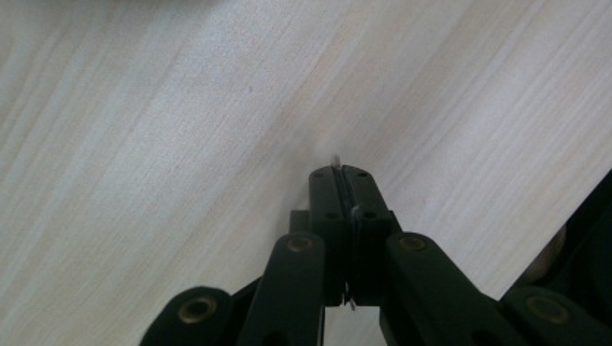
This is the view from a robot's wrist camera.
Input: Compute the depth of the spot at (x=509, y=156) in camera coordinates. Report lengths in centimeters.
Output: 14.8 cm
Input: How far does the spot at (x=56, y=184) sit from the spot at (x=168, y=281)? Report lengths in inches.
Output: 2.4 in
